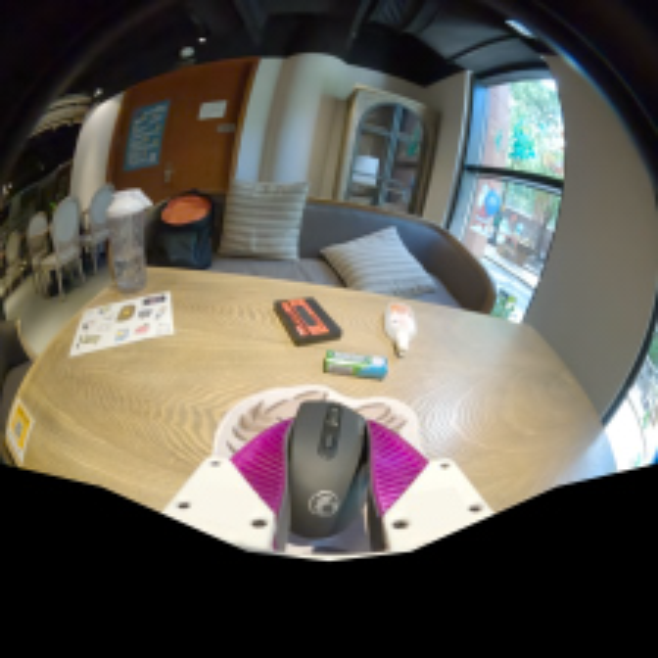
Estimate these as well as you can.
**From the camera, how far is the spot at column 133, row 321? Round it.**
Roughly 36cm.

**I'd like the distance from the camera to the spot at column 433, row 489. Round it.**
Roughly 8cm.

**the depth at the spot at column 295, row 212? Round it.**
Roughly 124cm.

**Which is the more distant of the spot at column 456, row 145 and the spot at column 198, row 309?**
The spot at column 456, row 145.

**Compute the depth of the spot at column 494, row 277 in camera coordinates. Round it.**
Roughly 153cm.

